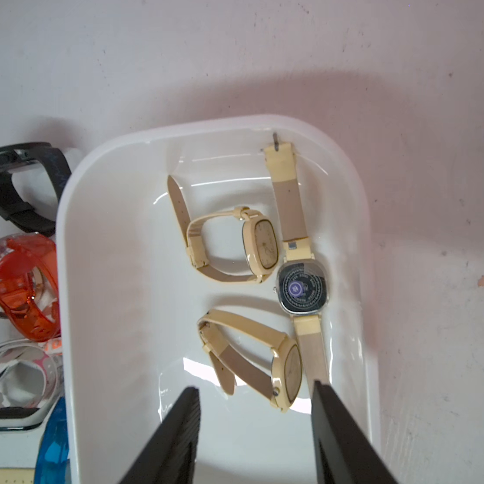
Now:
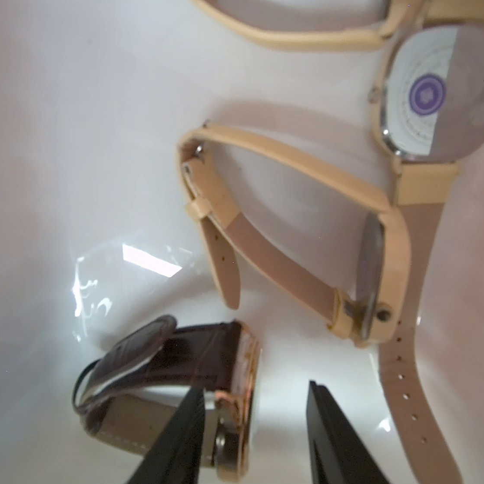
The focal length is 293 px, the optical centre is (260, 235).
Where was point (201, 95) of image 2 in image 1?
[208, 297]
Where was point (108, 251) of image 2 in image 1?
[174, 366]
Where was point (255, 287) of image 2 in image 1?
[237, 383]
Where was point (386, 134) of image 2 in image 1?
[283, 305]
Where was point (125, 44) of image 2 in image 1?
[180, 283]
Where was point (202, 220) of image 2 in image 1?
[209, 353]
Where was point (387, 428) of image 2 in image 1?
hidden
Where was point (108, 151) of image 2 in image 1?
[173, 323]
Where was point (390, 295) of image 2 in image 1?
[284, 380]
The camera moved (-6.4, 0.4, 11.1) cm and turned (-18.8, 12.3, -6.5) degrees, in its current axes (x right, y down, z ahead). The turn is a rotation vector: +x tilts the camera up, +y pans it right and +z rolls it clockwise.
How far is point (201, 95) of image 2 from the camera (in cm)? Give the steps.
Same point in image 1: (208, 297)
Lens distortion: small, but non-square pixels can throw off triangulation
Depth ≈ 8.3 cm
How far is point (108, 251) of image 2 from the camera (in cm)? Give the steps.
Same point in image 1: (174, 366)
Lens distortion: small, but non-square pixels can throw off triangulation
Depth ≈ 10.0 cm
